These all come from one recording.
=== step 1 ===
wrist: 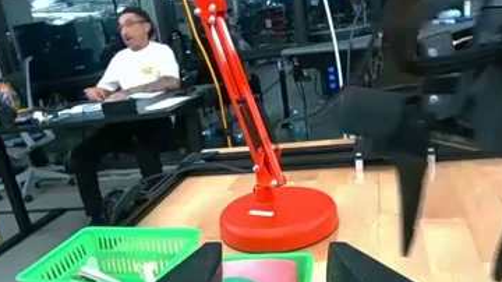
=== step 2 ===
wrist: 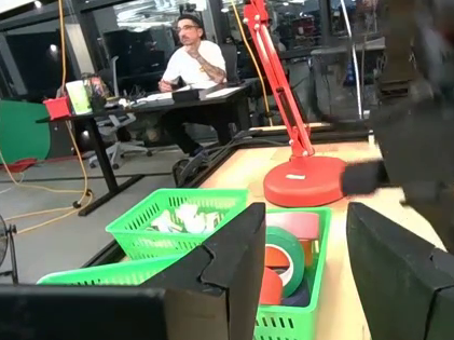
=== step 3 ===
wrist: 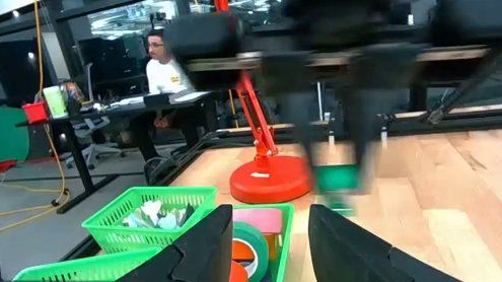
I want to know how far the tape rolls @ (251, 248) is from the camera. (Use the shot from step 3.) Approximately 31.2 cm.
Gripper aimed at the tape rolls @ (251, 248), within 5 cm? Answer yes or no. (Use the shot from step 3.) No
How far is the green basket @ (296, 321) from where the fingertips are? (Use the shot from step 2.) About 18.8 cm.
